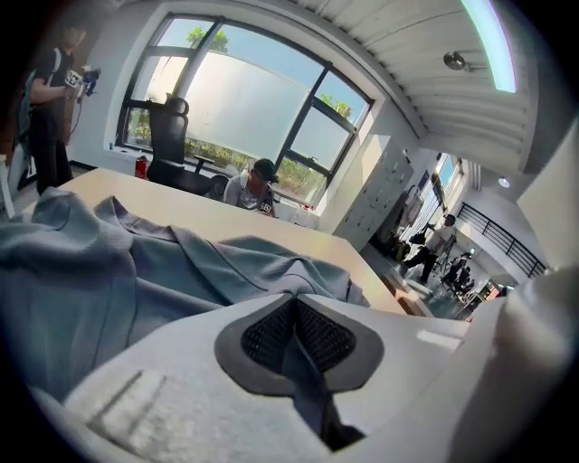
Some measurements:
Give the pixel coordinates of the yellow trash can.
not found
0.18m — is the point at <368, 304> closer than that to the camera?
no
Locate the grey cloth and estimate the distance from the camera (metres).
<199, 264>, 0.15m
